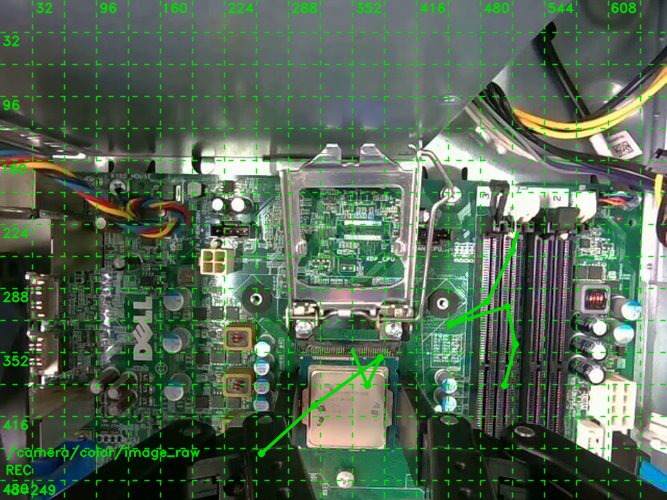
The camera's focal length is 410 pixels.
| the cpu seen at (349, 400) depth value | 6.1 inches. |
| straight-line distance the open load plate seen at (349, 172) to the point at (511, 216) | 2.5 inches. |
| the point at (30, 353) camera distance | 6.3 inches. |
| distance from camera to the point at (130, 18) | 2.5 inches. |
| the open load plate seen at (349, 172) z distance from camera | 5.5 inches. |
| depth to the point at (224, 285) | 6.5 inches. |
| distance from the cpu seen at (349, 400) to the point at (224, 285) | 2.6 inches. |
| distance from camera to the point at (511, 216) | 6.0 inches. |
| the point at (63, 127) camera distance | 5.1 inches. |
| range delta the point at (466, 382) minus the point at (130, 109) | 2.3 inches. |
